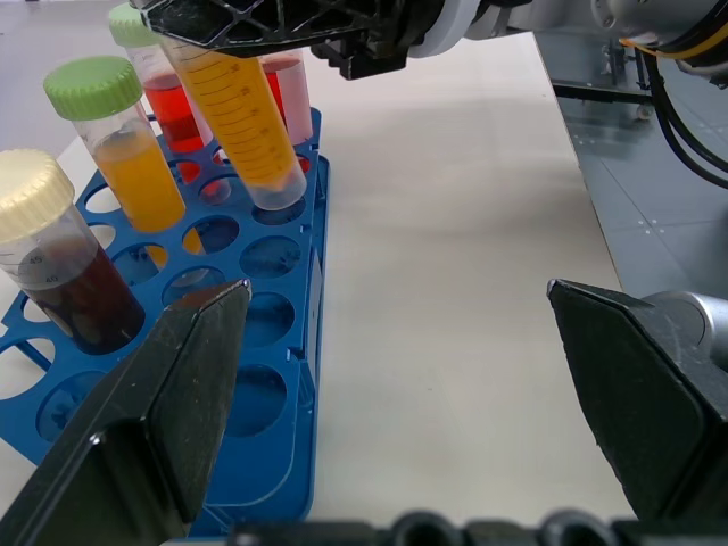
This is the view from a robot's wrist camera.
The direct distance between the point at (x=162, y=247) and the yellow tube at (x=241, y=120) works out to 7.6 centimeters.
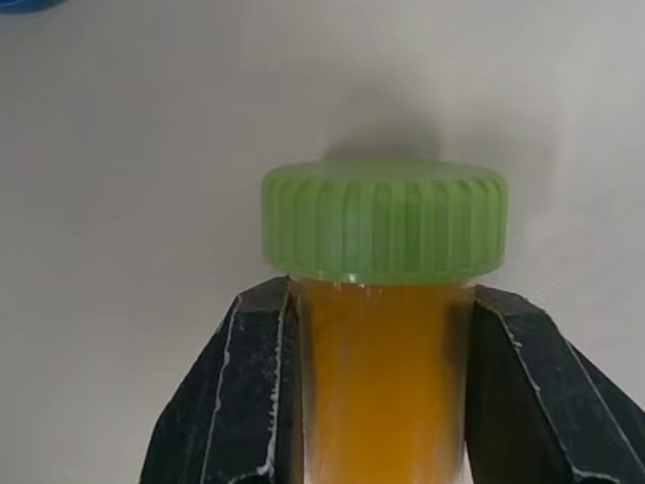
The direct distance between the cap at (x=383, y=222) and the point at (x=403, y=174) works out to 1.1 centimeters.
